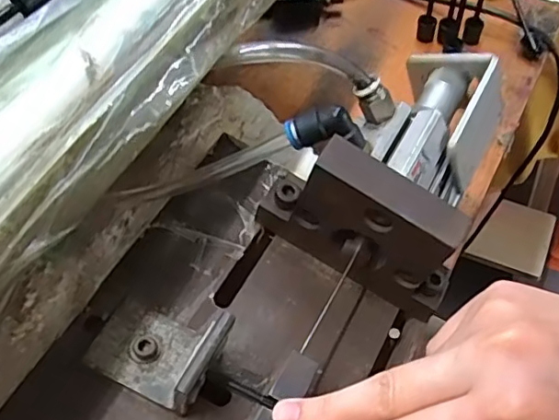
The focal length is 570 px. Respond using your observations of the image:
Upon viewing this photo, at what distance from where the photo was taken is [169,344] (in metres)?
0.257

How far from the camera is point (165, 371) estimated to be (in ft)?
0.823

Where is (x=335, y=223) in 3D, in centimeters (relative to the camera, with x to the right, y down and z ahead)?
(2.7, 0.7, 26.6)

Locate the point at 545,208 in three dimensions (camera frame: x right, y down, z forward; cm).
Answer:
(50.9, -0.4, 103.8)

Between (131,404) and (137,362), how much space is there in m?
0.018

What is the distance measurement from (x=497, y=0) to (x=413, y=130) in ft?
0.966

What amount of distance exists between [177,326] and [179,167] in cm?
9.9

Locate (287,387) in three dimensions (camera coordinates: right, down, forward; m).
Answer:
(0.003, 0.074, 0.231)

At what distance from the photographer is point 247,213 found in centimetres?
30.1

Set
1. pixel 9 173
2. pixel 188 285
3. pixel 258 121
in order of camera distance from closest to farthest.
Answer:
pixel 9 173
pixel 188 285
pixel 258 121

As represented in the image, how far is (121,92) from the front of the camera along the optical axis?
0.730 feet

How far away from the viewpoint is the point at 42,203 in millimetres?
202

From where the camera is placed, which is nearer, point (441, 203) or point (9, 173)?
point (9, 173)

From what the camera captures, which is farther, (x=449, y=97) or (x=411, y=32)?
(x=411, y=32)

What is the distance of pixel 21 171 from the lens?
0.196m

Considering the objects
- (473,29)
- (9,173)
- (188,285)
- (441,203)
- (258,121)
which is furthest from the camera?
(473,29)

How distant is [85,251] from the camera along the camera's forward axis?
0.294 meters

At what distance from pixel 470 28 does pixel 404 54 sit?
0.055m

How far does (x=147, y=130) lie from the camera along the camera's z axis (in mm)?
231

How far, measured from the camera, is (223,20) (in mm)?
262

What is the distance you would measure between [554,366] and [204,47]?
0.185m

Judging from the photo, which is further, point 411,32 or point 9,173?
point 411,32

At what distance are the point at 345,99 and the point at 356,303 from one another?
0.198 meters
